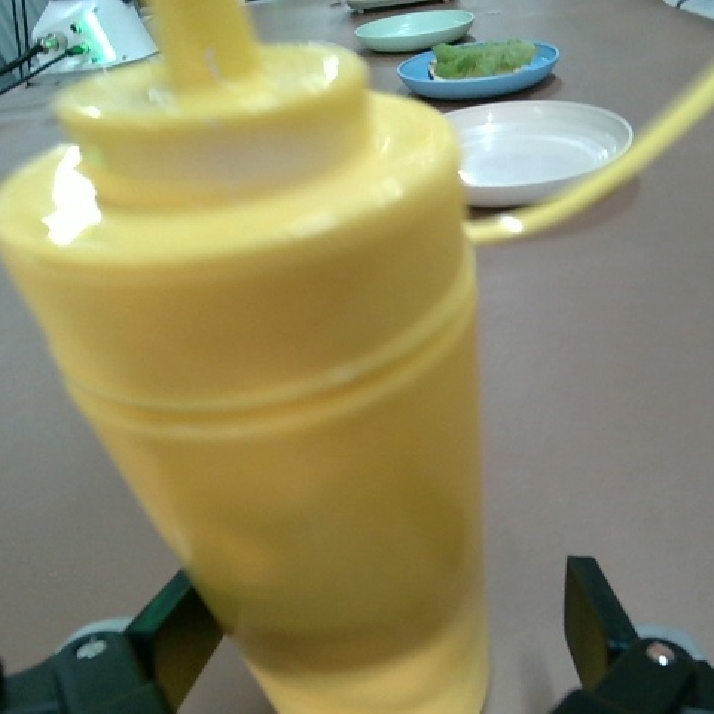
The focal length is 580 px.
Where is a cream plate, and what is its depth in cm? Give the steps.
Pixel: (441, 26)
Edges: (360, 41), (472, 22)
Size in the image = sqrt((472 - 360)^2 + (41 - 22)^2) = 114 px
Physical size: about 18.2 cm
Depth = focal length * physical size / size in the image = 580 * 18.2 / 114 = 92.6 cm
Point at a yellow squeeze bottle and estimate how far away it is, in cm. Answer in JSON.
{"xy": [238, 261], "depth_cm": 6.4}
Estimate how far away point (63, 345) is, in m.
0.074
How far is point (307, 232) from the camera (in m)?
0.067
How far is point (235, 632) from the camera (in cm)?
11.9
